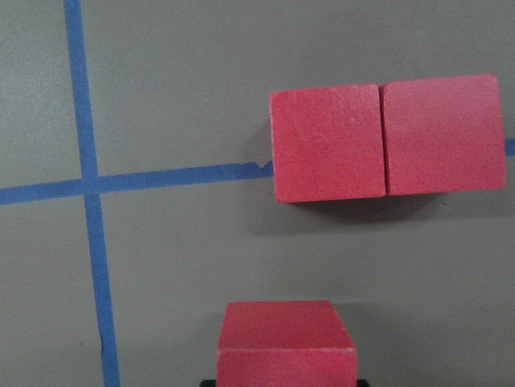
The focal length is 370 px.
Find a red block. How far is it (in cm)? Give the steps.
Location: (274, 343)
Endpoints: (218, 343), (352, 343)
Apparent size = 352 - 218 = 134 px
Actual size ≈ 5.0 cm
Distance = focal length · actual size / apparent size = 370 · 5.0 / 134 = 13.8 cm
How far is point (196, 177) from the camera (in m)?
0.22
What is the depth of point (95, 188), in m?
0.23
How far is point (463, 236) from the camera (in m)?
0.21
